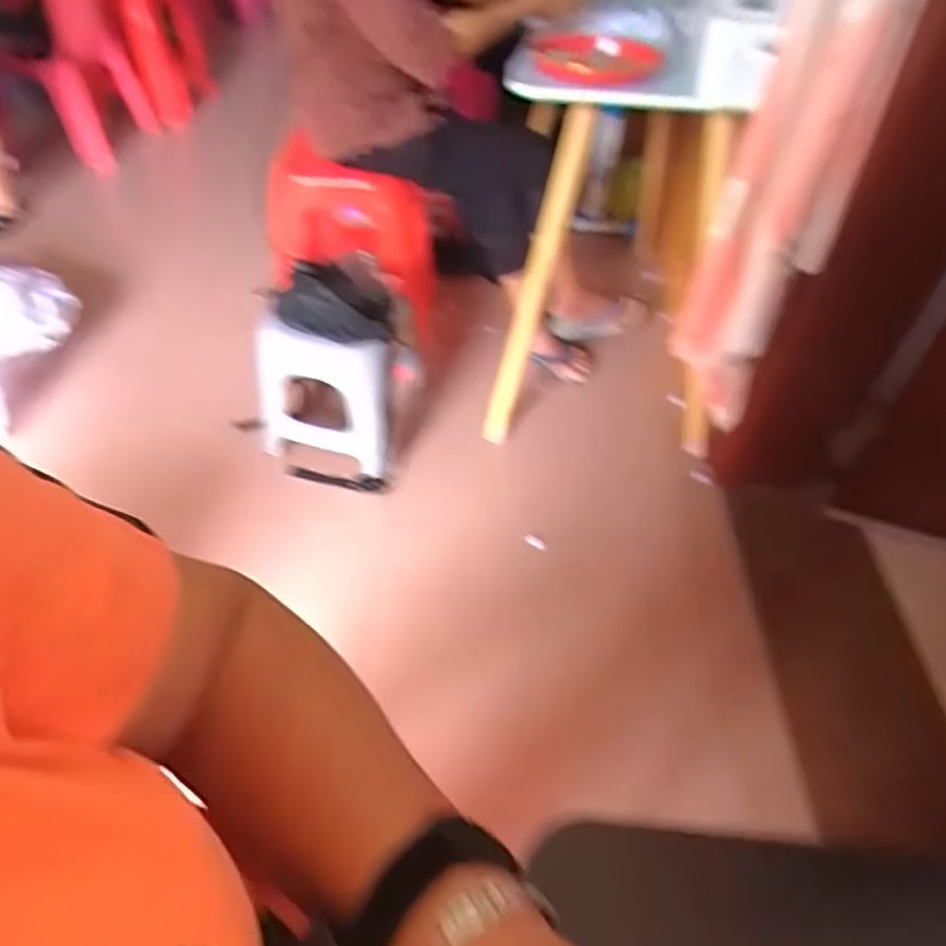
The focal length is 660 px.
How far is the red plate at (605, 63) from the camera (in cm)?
112.9
